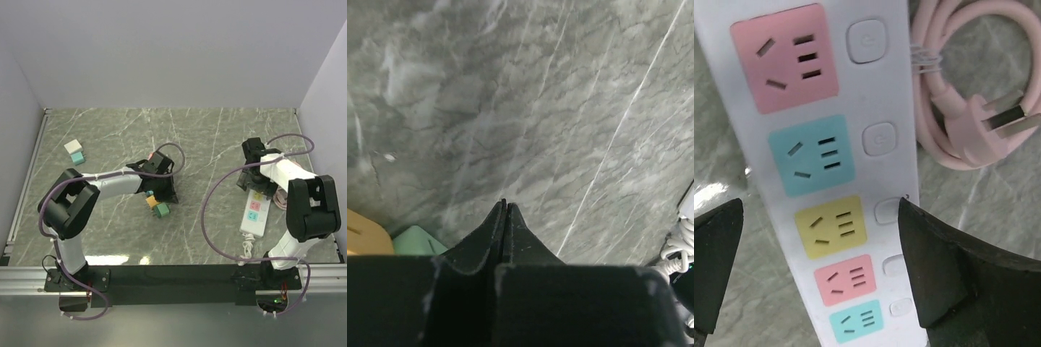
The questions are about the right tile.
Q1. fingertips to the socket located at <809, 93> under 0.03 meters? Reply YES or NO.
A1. NO

